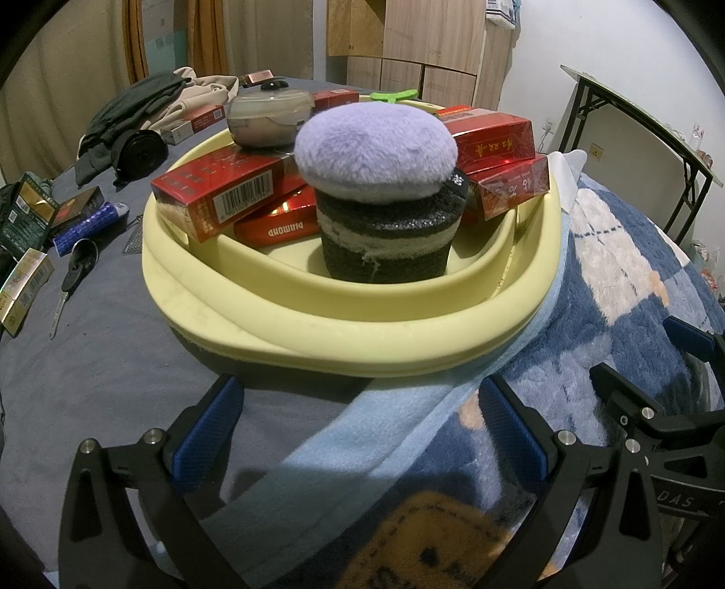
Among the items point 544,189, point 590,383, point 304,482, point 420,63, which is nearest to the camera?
point 304,482

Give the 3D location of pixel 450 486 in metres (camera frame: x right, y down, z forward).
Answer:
(0.034, 0.069, 0.083)

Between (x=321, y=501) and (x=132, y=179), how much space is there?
338 mm

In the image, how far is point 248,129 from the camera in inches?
4.47

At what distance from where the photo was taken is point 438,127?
83 millimetres

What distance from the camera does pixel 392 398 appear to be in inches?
3.55

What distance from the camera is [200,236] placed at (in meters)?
0.108

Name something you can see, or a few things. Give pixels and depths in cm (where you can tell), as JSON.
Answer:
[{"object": "blue tube", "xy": [89, 224]}, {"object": "pale yellow basin", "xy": [345, 331], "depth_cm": 8.0}, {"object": "green clip", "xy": [392, 95]}, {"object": "lidded grey bowl", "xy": [268, 118], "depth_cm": 10.9}, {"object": "dark striped roll", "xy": [381, 150], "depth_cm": 7.8}]

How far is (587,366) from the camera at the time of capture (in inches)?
3.97

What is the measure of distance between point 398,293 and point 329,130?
0.195 ft

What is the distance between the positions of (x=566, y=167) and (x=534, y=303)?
0.620 ft

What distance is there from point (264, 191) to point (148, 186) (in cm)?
19.5

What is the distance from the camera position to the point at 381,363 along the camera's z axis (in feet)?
0.263

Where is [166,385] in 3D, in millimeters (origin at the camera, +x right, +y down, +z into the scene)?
(-89, 40, 102)

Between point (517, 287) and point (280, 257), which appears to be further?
point (280, 257)

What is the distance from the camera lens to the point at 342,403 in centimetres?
10.4

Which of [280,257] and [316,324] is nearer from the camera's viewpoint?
[316,324]

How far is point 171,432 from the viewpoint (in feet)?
0.208
